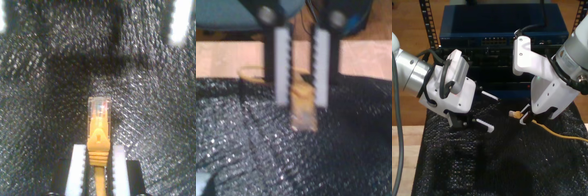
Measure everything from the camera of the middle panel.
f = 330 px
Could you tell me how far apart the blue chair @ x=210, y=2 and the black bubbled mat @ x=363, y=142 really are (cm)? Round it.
Somewhere around 87 cm.
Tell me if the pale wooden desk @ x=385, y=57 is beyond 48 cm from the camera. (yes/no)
Yes.
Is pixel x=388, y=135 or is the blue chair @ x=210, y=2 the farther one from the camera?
My answer is the blue chair @ x=210, y=2.
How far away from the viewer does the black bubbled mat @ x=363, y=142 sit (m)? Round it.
About 0.44 m from the camera.
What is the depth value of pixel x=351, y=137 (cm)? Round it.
I'd say 44 cm.
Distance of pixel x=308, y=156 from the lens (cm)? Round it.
About 42 cm from the camera.
